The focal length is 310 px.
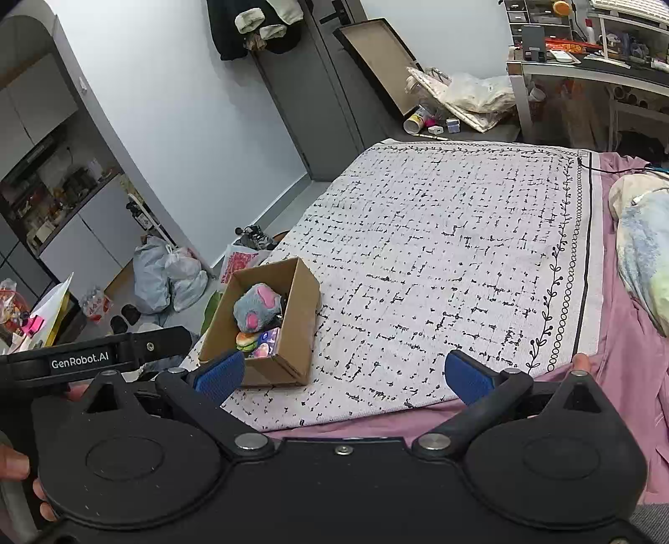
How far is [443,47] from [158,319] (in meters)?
1.92

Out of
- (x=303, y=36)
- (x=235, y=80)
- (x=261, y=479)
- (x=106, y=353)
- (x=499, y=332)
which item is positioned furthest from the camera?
(x=235, y=80)

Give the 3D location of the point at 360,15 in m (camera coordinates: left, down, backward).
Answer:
(-0.070, -1.114, -0.994)

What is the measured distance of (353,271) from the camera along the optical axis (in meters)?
0.58

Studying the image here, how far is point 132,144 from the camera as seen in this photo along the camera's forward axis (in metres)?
1.08

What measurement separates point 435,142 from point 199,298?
1.34 m

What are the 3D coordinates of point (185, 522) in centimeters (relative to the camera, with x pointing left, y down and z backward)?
(2.4, 3.8, -3.2)

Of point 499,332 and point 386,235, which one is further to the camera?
point 386,235

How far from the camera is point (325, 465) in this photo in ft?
0.17

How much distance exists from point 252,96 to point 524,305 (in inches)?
67.58

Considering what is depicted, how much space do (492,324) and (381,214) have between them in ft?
1.16

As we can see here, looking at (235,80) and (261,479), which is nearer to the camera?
(261,479)

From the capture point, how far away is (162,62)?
1031 mm

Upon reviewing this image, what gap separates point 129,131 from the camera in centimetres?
104.3

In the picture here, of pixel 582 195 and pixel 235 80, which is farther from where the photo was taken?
pixel 235 80

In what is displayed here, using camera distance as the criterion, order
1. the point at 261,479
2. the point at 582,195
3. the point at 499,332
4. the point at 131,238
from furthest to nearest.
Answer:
the point at 131,238
the point at 582,195
the point at 499,332
the point at 261,479

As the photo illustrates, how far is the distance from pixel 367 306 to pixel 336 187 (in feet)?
1.38

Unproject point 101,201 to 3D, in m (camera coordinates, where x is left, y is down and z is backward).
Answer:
(1.883, -0.579, -1.834)

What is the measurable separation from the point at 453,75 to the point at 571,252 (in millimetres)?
831

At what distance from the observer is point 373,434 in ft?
1.14

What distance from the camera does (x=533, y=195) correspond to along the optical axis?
0.52 m

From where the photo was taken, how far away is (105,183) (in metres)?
1.83

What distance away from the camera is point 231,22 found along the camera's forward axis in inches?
40.74
